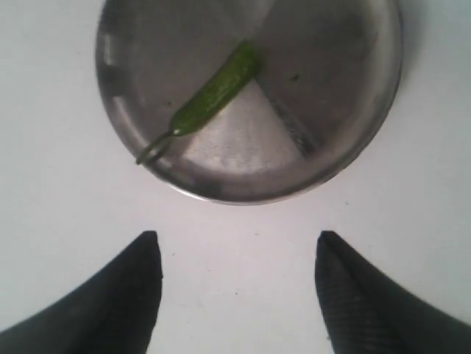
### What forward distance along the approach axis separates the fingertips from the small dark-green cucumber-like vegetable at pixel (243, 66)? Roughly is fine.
21cm in the pointing direction.

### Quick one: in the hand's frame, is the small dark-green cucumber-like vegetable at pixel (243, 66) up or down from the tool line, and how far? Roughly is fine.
Move 4cm up.

